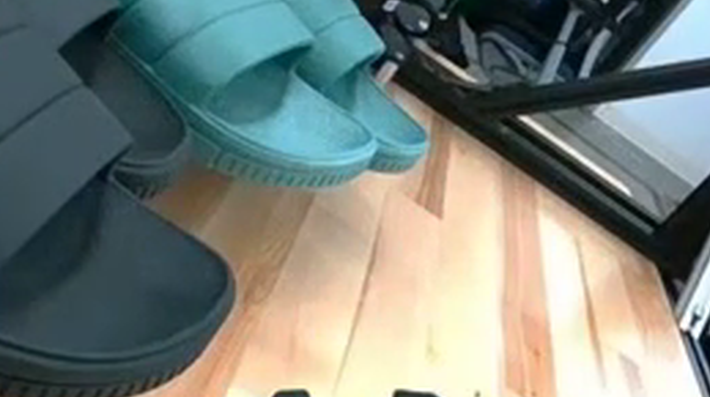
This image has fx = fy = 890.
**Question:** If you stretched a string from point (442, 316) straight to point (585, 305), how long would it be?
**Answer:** 19.2 centimeters

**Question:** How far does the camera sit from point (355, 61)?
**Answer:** 44.8 centimeters

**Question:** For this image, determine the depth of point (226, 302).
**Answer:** 28.0 centimeters

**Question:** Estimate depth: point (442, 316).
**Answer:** 51.9 centimeters

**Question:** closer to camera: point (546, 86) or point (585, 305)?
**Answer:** point (585, 305)

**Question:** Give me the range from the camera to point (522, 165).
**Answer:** 84.7 centimeters

